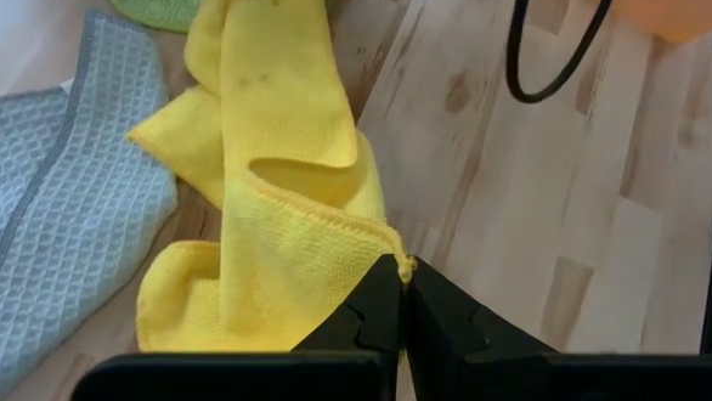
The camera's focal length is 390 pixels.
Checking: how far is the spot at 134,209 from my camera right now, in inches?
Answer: 9.5 in
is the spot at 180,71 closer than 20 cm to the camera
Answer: no
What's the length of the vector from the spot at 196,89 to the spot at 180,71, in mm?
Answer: 32 mm
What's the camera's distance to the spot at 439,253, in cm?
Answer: 27.8 cm
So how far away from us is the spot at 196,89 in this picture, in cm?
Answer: 26.6 cm
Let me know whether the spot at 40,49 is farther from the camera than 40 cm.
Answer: no
